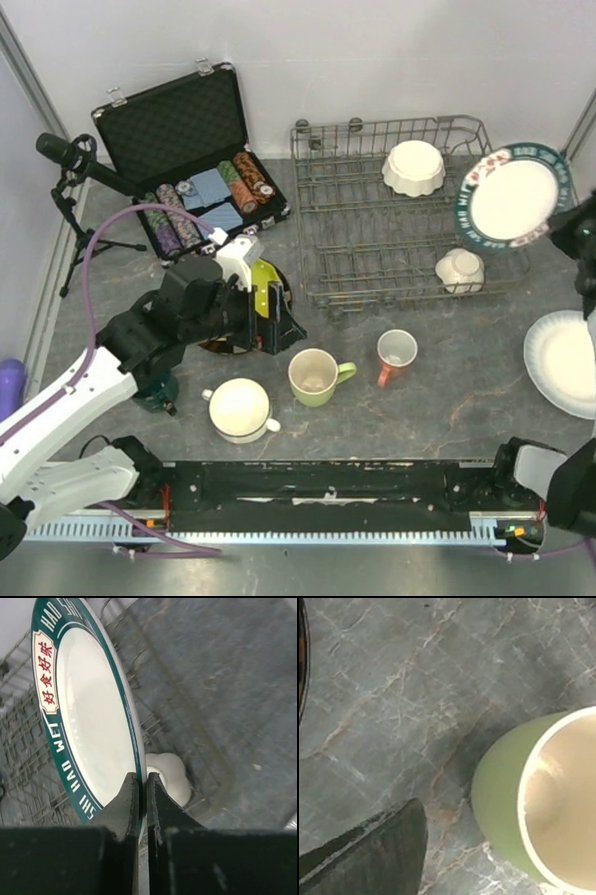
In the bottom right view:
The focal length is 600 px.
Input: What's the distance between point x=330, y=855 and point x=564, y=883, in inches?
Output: Around 5.9 in.
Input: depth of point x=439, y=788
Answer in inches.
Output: Its depth is about 13.1 in.
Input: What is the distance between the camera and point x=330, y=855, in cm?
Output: The camera is 11.3 cm from point x=330, y=855.
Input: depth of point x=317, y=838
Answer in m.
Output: 0.319 m from the camera.
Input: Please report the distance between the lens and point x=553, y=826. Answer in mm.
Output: The camera is 339 mm from point x=553, y=826.
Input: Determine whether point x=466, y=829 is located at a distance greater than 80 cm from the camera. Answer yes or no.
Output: no
